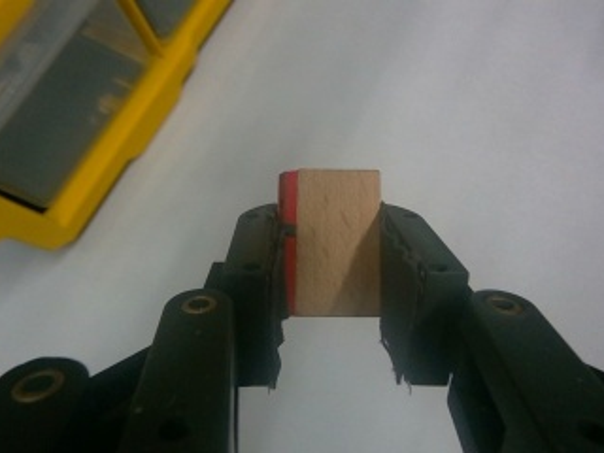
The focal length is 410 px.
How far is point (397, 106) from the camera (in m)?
0.26
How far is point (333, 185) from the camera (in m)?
0.09
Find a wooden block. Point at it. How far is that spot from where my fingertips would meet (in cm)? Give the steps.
Where the fingertips would meet: pixel (323, 254), depth ~ 11.4 cm
Wooden block: pixel (336, 270), depth ~ 8.7 cm
Forward = object depth - fingertip depth = 8.7 - 11.4 = -2.7 cm
Right of the fingertips ~ 0.1 cm
Down from the fingertips ~ 0.2 cm
Straight-line distance = sqrt(forward**2 + right**2 + down**2) = sqrt((-2.7)**2 + 0.1**2 + 0.2**2) = 2.7 cm
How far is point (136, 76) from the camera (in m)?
0.25
